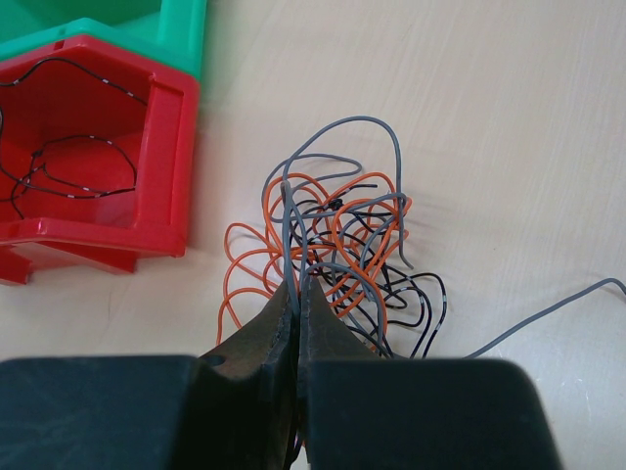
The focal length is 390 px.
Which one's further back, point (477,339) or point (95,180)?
Point (95,180).

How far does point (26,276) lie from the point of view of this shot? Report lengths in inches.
Approximately 10.7in.

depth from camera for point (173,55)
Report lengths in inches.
Approximately 9.7in.

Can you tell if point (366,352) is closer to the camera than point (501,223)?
Yes.

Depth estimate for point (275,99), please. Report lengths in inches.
Approximately 10.5in.

